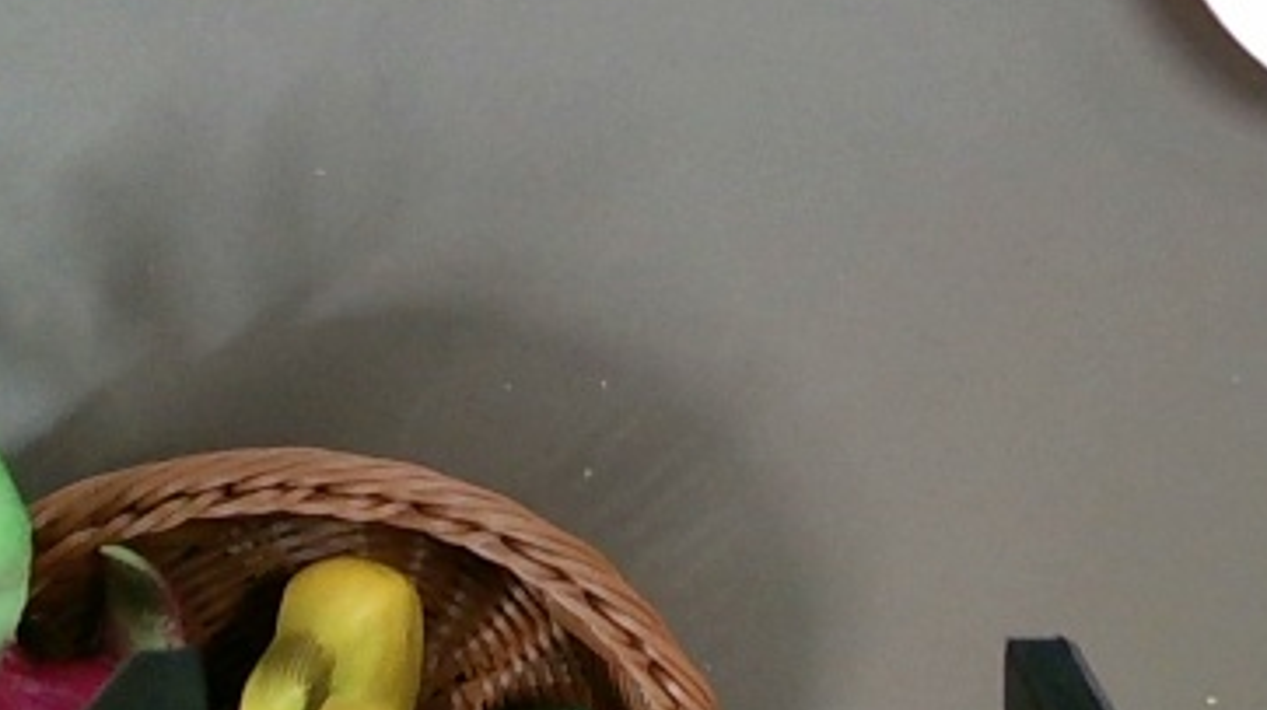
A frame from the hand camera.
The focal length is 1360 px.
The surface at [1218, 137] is 0.000 m above the table.
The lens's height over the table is 0.392 m.
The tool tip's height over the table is 0.242 m.
